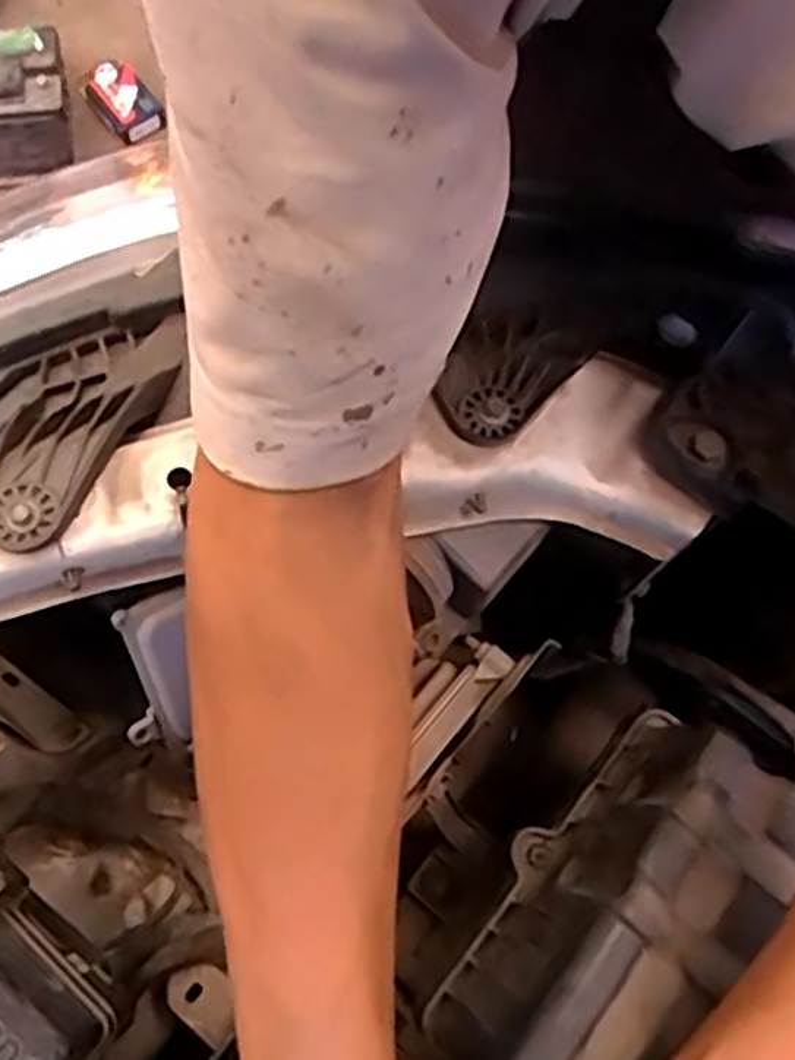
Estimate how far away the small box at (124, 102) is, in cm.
165.3
